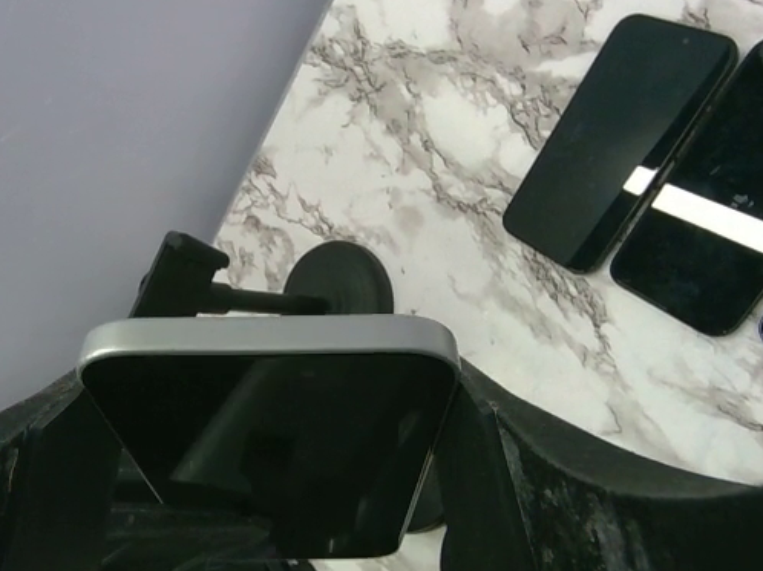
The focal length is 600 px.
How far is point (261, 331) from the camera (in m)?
0.105
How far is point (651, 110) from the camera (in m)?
0.338
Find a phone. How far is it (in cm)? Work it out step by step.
Pixel: (656, 71)
Edges: (568, 102), (663, 164)
Span in pixels = sqrt((663 - 568)^2 + (164 - 102)^2) = 113 px
True span ≈ 7.0 cm
Distance from the camera = focal length * true span / span in pixels = 600 * 7.0 / 113 = 37.2 cm
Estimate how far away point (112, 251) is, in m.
0.625
